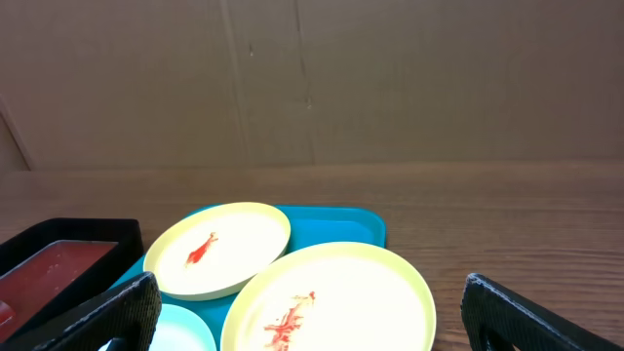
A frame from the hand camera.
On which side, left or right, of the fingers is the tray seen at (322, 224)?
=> right
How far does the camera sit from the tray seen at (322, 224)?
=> 17.2 inches
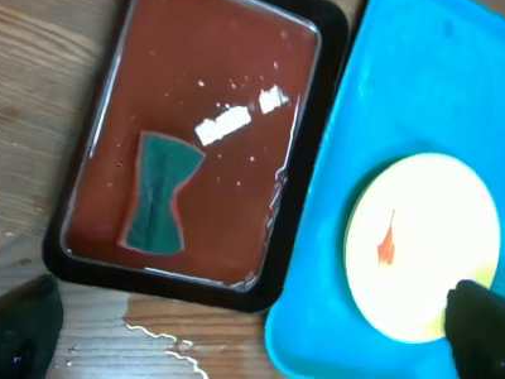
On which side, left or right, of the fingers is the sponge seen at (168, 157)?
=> left
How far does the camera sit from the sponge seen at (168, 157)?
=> 13.5 inches
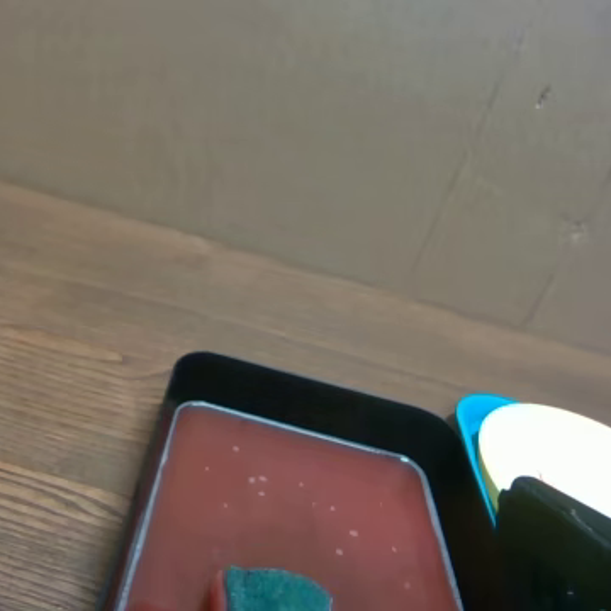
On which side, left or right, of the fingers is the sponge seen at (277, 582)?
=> right
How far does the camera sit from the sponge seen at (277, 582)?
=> 9.7 inches
